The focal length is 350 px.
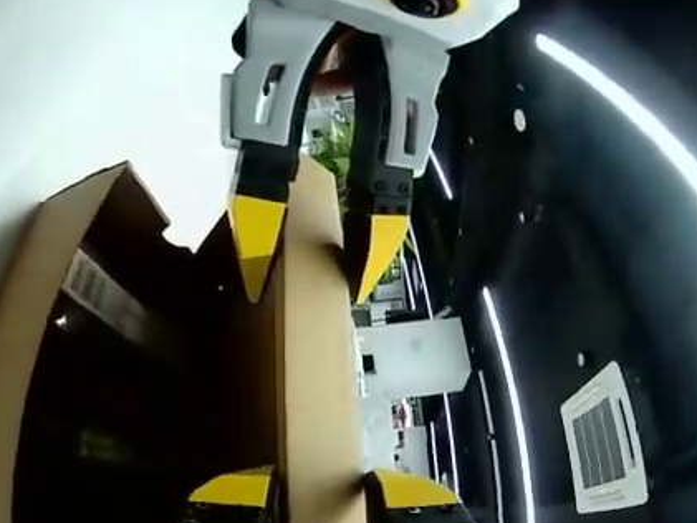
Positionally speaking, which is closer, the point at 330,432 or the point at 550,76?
the point at 330,432

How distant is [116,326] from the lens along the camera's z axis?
0.187 metres

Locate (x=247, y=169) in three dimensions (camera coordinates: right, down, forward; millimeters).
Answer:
(-39, -38, 133)

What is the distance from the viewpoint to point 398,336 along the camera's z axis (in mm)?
5353

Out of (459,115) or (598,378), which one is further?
(459,115)

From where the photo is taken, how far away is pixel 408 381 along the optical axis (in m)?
5.106

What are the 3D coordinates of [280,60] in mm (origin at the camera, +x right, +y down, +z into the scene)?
(-25, -84, 124)

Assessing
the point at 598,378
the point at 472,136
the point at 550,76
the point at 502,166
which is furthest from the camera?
the point at 472,136

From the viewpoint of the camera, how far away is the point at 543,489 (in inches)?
101.32

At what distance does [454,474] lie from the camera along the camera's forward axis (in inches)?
173.58

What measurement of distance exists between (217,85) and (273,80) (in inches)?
23.35

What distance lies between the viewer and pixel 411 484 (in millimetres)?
91

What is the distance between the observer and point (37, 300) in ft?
0.374

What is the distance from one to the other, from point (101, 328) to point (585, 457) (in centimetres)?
312.8

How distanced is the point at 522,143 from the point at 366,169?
3700 mm

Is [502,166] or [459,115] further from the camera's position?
[459,115]

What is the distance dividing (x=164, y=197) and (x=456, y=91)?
4918 millimetres

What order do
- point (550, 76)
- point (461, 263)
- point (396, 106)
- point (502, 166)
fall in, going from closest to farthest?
point (396, 106)
point (550, 76)
point (502, 166)
point (461, 263)

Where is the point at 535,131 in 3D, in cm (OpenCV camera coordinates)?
(182.5, -130.7, 287.4)

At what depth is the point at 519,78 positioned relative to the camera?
290.3cm

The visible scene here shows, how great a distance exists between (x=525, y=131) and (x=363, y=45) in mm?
3623

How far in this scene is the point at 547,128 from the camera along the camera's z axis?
2683 millimetres

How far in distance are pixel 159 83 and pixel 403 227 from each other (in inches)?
16.36
